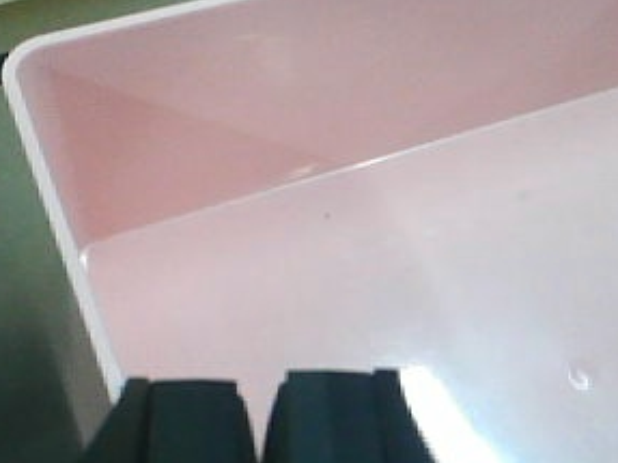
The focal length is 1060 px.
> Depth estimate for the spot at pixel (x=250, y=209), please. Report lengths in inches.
approximately 15.6 inches
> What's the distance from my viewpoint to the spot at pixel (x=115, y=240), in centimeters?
approximately 38.3 centimeters
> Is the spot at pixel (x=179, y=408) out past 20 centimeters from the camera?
no
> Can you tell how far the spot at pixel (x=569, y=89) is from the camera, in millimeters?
approximately 432 millimeters
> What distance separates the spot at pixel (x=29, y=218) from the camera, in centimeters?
approximately 39.3 centimeters
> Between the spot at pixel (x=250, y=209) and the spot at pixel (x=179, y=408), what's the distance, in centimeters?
approximately 29.3 centimeters
